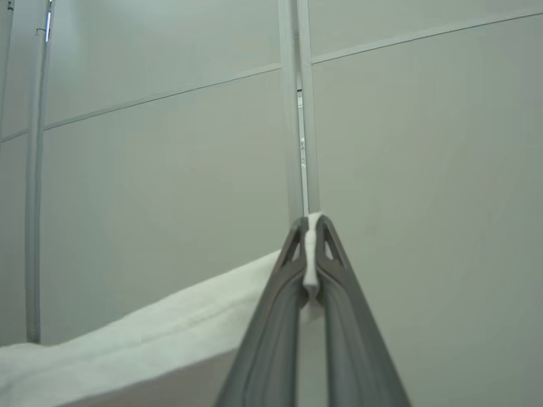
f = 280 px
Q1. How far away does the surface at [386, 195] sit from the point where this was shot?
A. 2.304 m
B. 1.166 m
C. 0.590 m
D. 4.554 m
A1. C

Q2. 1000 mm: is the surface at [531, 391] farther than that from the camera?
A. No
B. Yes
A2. A

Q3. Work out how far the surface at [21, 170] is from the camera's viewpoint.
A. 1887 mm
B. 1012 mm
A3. B

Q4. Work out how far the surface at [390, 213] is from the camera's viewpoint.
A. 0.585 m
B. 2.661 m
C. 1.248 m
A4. A

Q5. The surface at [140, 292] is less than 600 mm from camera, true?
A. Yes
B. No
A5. B

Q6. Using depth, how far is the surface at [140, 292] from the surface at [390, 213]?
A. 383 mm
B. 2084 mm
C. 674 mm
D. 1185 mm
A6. C

